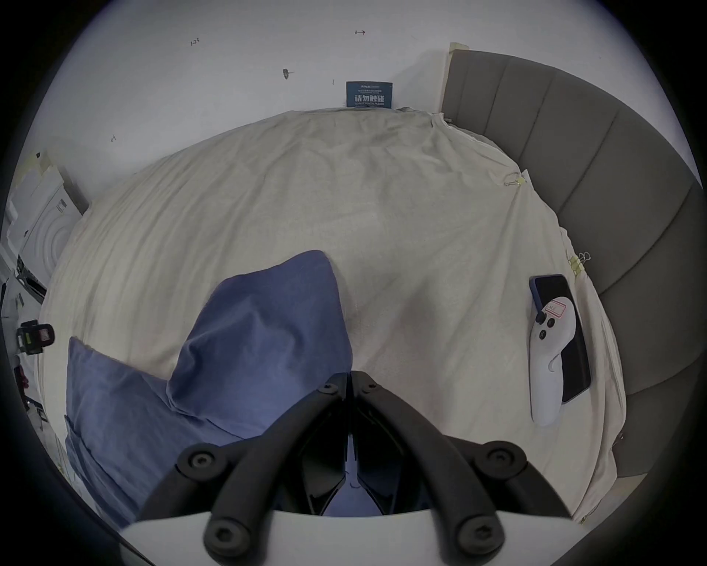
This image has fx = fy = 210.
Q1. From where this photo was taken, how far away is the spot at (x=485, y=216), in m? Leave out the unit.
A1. 0.250

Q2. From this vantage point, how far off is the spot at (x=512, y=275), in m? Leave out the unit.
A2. 0.206

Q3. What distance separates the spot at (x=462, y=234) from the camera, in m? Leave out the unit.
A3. 0.235

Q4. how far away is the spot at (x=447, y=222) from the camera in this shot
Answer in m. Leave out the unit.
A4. 0.247

